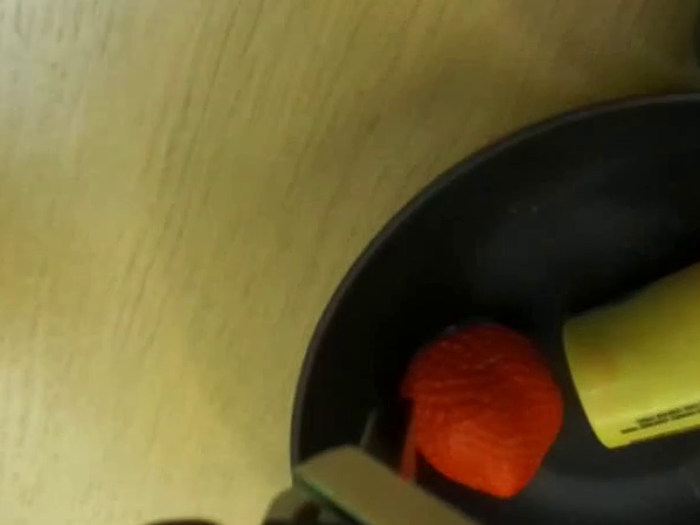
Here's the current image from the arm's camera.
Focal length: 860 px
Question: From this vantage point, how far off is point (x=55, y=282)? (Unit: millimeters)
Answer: Approximately 260 mm.

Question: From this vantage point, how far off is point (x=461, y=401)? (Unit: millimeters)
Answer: Approximately 221 mm.

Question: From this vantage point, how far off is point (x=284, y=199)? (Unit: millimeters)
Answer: Approximately 244 mm.

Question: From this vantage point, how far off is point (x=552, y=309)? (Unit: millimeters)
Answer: Approximately 241 mm.

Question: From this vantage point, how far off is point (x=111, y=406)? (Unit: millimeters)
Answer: Approximately 273 mm.

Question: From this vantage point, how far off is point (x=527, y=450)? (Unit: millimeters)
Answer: Approximately 220 mm.

